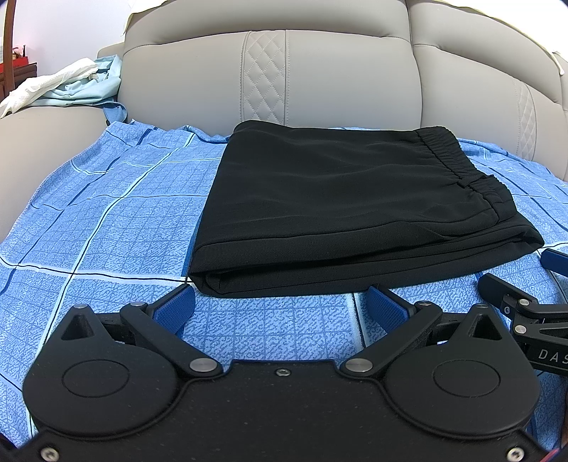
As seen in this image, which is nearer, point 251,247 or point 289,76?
point 251,247

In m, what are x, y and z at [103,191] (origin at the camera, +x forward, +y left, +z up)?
(0.248, 0.203, 0.036)

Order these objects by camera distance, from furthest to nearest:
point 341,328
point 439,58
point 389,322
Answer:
point 439,58, point 341,328, point 389,322

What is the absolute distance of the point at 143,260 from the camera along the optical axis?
0.165 metres

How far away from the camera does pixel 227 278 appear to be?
0.468 feet

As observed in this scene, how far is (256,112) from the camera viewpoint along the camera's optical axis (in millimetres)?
443

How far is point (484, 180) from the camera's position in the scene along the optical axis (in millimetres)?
203

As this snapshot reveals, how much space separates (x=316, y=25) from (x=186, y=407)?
57.8 centimetres

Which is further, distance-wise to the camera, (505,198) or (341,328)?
(505,198)

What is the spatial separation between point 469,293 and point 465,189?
10.9 cm

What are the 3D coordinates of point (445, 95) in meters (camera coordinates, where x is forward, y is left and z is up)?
(0.430, -0.341, 0.270)

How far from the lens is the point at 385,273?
0.487ft

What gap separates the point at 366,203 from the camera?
0.613 ft

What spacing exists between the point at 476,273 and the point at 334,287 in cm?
11.2

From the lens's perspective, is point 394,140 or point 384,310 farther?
point 394,140

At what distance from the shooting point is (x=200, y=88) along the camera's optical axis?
43.4 centimetres

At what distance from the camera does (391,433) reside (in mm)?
37

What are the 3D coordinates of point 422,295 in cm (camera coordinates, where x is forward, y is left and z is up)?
(14.3, -8.6, -4.4)

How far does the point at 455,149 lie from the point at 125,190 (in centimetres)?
37.1

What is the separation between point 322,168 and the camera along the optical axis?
0.236m

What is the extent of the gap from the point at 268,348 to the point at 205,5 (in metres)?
0.598

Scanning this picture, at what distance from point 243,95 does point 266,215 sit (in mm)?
358

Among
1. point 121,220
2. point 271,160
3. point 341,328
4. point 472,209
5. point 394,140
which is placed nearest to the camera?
point 341,328
